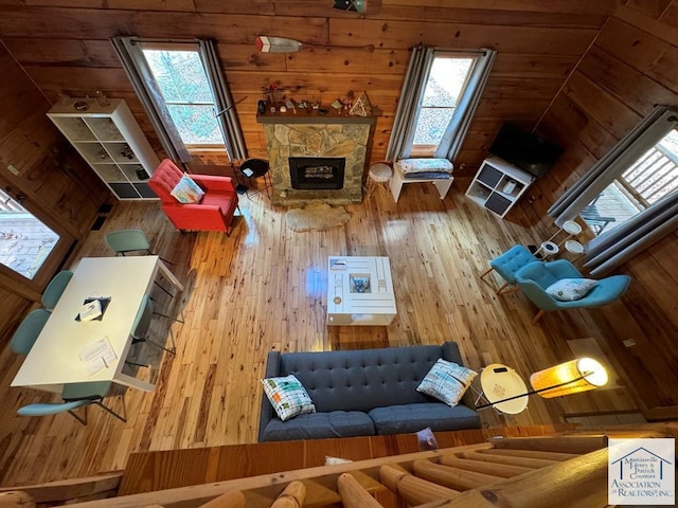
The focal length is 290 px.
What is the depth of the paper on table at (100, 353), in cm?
219.6
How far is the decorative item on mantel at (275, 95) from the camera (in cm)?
350.4
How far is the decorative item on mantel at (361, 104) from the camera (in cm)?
360.0
